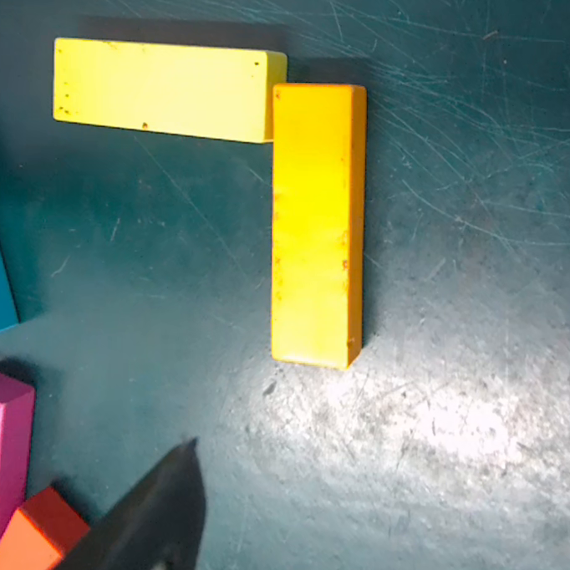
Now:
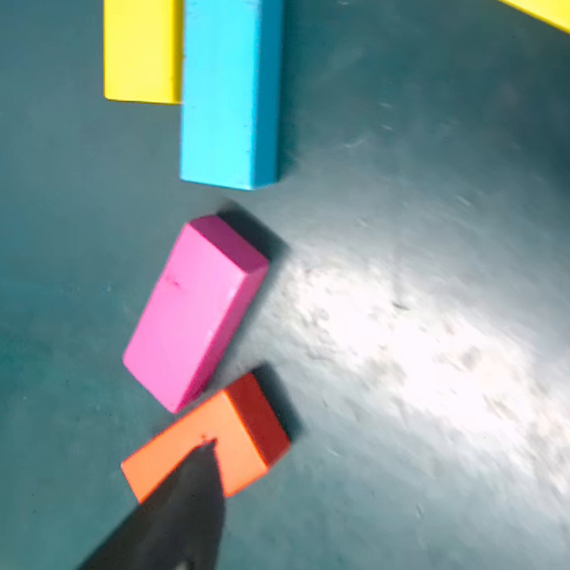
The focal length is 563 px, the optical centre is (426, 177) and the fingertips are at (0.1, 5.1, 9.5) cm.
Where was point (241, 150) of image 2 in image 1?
out of view
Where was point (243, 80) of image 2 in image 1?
out of view
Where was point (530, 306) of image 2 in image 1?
[212, 339]
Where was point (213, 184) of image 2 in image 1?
out of view
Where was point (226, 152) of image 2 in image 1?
out of view
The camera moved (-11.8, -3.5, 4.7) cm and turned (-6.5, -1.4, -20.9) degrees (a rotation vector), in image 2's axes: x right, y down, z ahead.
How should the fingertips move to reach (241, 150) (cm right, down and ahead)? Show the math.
In image 1: out of view, so can't triangulate
Depth ≈ 18.3 cm
Right of the camera = (x - centre x) * depth / focal length = (241 - 426) * 18.3 / 563 = -6.0 cm
Down from the camera = (y - centre y) * depth / focal length = (150 - 177) * 18.3 / 563 = -0.9 cm
From the fingertips = (right, down, depth) - fingertips = (-6.0, -0.9, 18.3) - (0.1, 5.1, 9.5) = (-6.1, -6.0, 8.8) cm
Between the fingers? no
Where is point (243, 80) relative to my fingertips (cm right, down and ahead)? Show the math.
In image 1: out of view, so can't triangulate
Depth ≈ 18.1 cm
Right of the camera ≈ -5.9 cm
Down from the camera ≈ -2.9 cm
From the fingertips = (right, down, depth) - fingertips = (-5.9, -2.9, 18.1) - (0.1, 5.1, 9.5) = (-6.0, -8.0, 8.6) cm
Between the fingers? no
